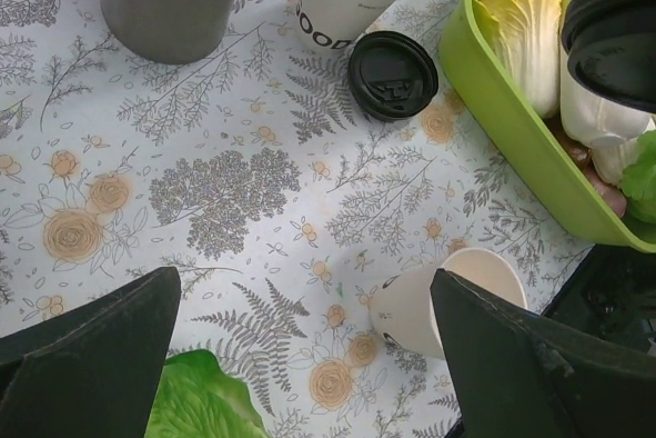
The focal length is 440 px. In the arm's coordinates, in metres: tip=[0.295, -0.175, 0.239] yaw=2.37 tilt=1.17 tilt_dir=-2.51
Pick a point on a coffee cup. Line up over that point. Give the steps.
Coffee cup: at (401, 310)
Where the gripper would land: (206, 315)
Offset right in the image ≈ 0.136 m
Offset up in the image ≈ 0.004 m
Image right, in the arm's axes = (cos(yaw), sin(yaw)) = (cos(2.37), sin(2.37)) = (-0.717, 0.697)
Image up, in the arm's axes = (-sin(yaw), cos(yaw)) = (-0.697, -0.717)
Move = offset right × image right + offset up × image up = 0.136 × (-0.717, 0.697) + 0.004 × (-0.697, -0.717) = (-0.100, 0.092) m
New position = tip + move = (0.295, -0.175) + (-0.100, 0.092) = (0.195, -0.083) m
Distance to move = √((-0.100)² + 0.092²) = 0.136 m
Lined up before the move (within 0.02 m)? 0.136 ≥ 0.02, so no
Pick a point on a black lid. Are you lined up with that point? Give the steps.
Black lid: at (393, 82)
Where the gripper would land: (206, 315)
Offset right in the image ≈ 0.165 m
Offset up in the image ≈ 0.230 m
Image right, in the arm's axes = (cos(yaw), sin(yaw)) = (cos(2.37), sin(2.37)) = (-0.717, 0.697)
Image up, in the arm's axes = (-sin(yaw), cos(yaw)) = (-0.697, -0.717)
Move = offset right × image right + offset up × image up = 0.165 × (-0.717, 0.697) + 0.230 × (-0.697, -0.717) = (-0.279, -0.050) m
New position = tip + move = (0.295, -0.175) + (-0.279, -0.050) = (0.016, -0.225) m
Distance to move = √((-0.279)² + (-0.050)²) = 0.283 m
Lined up (within 0.02 m)? 0.283 ≥ 0.02, so no
